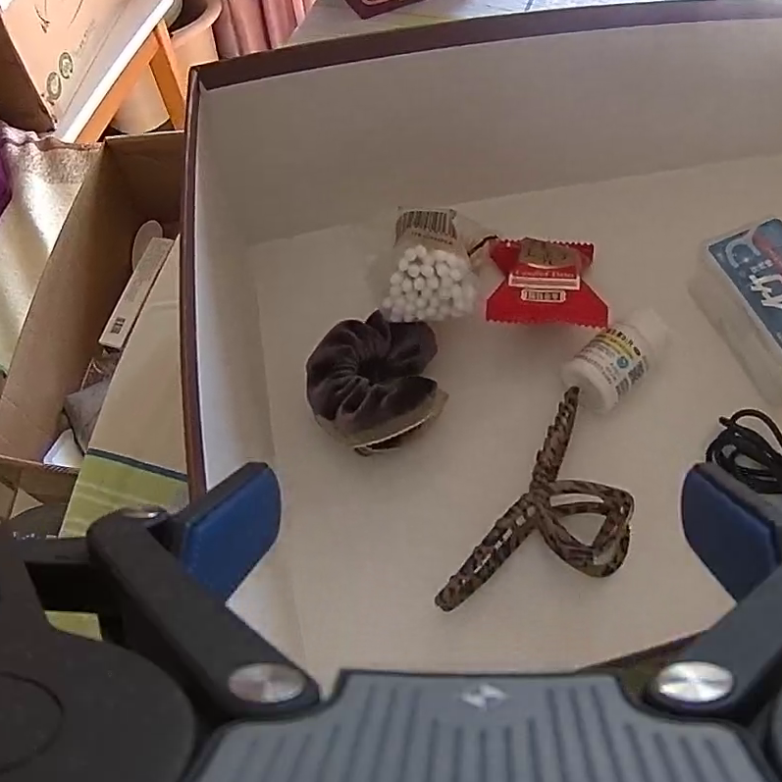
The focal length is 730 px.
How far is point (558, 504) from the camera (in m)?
0.300
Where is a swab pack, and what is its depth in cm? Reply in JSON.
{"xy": [425, 271], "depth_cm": 29.3}
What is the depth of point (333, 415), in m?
0.292
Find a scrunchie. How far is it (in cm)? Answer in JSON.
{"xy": [376, 373], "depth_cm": 30.3}
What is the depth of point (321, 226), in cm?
37.5
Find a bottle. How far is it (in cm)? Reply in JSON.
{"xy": [612, 361], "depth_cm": 31.0}
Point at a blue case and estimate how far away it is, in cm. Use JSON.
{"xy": [780, 299], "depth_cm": 32.5}
